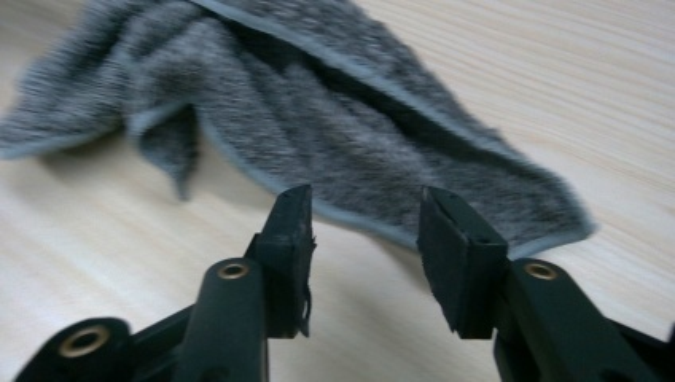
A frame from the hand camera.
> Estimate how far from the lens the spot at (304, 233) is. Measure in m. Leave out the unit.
0.085
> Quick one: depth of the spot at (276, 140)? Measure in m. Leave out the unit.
0.159
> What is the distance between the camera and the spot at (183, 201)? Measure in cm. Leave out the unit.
15.5
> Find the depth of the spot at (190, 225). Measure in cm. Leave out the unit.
15.0
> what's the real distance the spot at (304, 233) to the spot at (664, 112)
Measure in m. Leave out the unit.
0.211
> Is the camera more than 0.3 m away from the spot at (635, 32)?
No.
